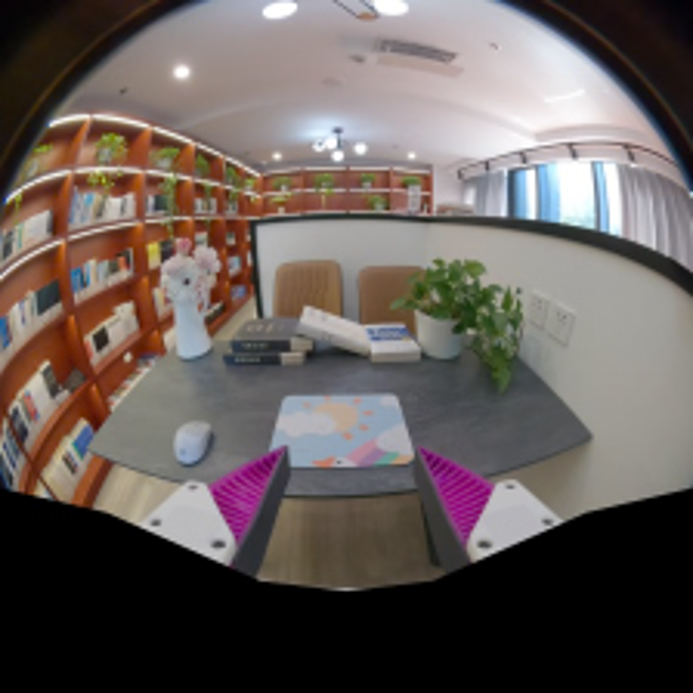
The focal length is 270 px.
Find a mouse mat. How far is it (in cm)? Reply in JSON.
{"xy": [341, 431], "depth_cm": 50.2}
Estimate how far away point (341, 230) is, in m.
1.605
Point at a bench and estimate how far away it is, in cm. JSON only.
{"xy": [496, 419], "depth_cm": 51.0}
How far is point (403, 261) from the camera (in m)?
1.687
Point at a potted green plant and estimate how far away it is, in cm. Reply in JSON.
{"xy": [471, 310], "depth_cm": 64.3}
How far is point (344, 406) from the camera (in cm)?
57.5
